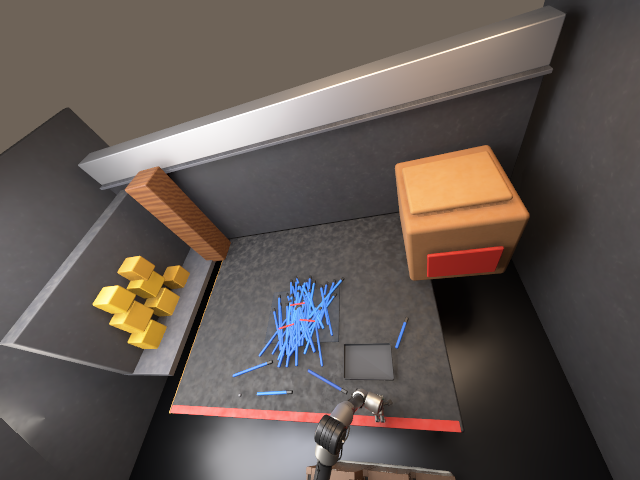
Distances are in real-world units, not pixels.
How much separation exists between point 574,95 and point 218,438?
3.671 metres

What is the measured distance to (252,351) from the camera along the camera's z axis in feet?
6.618

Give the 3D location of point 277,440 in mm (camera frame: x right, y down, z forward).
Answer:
(-367, 1733, 2229)

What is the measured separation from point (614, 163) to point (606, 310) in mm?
803

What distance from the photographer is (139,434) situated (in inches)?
99.98

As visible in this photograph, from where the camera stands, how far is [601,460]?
64.25 inches

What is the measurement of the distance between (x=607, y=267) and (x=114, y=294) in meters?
3.190

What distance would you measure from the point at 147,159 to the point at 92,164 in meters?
0.525

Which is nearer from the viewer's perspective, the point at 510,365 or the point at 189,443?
the point at 510,365

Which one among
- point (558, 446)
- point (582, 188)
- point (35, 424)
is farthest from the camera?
point (35, 424)

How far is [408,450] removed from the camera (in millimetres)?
1936

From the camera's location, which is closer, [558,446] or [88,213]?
[558,446]

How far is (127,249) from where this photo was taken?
7.474 ft

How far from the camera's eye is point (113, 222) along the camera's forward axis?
219.5cm

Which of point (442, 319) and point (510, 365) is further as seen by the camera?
point (442, 319)

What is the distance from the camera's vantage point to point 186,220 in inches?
90.20

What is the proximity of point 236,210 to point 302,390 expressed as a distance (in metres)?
1.691

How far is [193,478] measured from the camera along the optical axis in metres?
2.249

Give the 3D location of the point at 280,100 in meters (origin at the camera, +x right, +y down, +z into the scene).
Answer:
(-0.258, -0.912, 1.685)

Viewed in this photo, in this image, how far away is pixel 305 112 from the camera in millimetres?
1712

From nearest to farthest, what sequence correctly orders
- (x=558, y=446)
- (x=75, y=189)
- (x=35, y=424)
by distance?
(x=558, y=446) < (x=35, y=424) < (x=75, y=189)

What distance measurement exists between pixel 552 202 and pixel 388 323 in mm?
1409

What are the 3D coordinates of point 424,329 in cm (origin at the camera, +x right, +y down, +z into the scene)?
(70.3, 60.2, 173.6)
